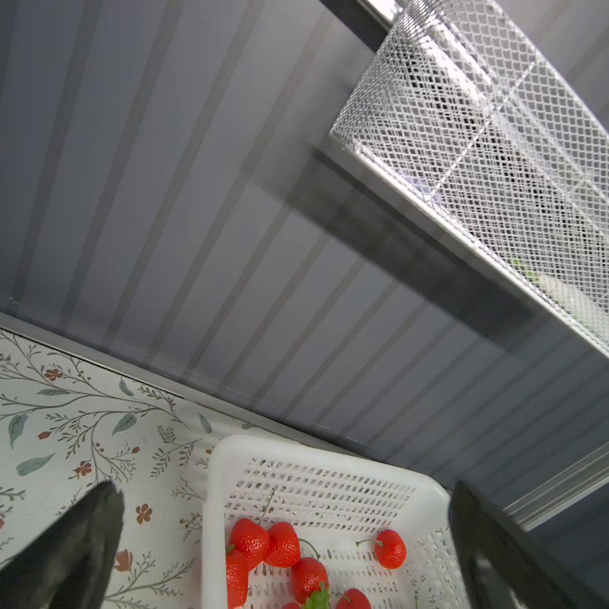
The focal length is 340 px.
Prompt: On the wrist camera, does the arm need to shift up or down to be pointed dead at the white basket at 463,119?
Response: up

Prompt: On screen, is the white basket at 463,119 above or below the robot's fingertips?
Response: above

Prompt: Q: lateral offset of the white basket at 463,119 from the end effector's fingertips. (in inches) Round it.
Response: right 6

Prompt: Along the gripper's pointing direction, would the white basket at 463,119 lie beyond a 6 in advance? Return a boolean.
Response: true

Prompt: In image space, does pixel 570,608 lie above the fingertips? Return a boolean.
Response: false

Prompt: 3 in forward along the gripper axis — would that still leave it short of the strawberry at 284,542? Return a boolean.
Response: true

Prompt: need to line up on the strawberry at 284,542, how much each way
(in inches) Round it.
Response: right 0 and down 11

